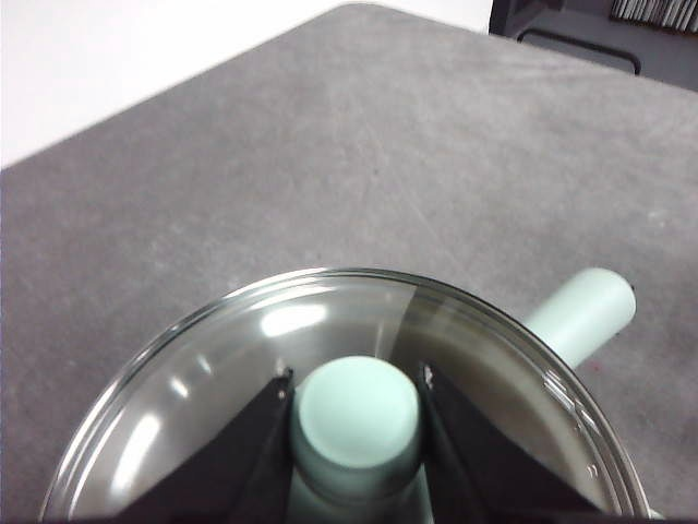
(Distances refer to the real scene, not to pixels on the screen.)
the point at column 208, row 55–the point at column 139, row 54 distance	0.099 m
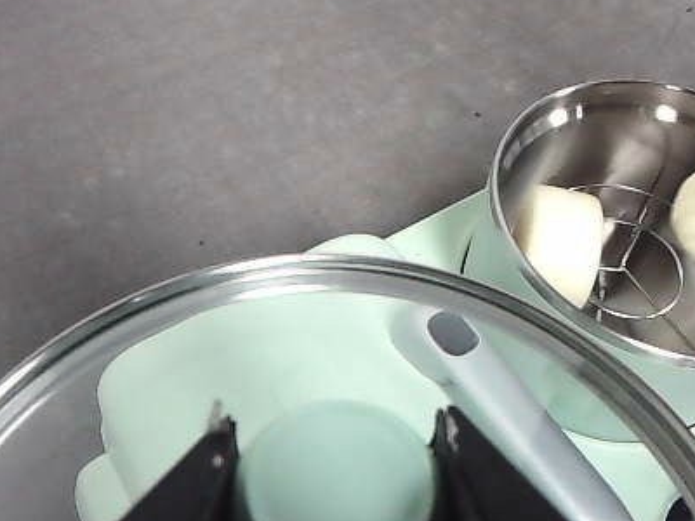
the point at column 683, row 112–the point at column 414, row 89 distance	0.223 m
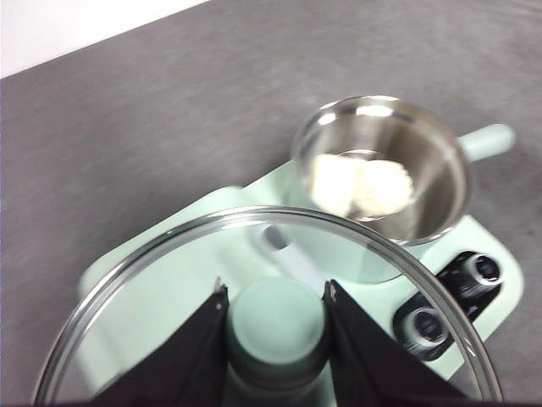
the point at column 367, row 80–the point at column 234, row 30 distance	0.232 m
